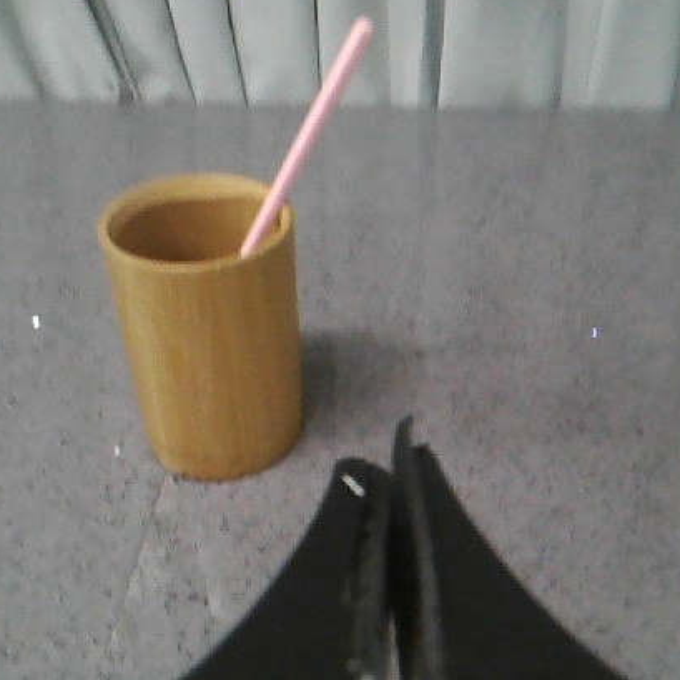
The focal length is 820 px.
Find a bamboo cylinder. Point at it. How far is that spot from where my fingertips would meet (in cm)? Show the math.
Where the fingertips would meet: pixel (393, 517), depth ≈ 11.7 cm
Bamboo cylinder: pixel (203, 325), depth ≈ 33.8 cm
Ahead = object depth - fingertip depth = 33.8 - 11.7 = 22.1 cm
Right of the fingertips ≈ -7.3 cm
Down from the fingertips ≈ -1.9 cm
Total distance = √(ahead² + right² + down²) = √(22.1² + (-7.3)² + (-1.9)²) = 23.4 cm
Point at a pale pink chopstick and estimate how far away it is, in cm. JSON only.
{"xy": [306, 133], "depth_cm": 34.3}
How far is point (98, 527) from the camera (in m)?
0.380
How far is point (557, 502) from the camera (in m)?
0.390
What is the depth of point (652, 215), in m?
0.600
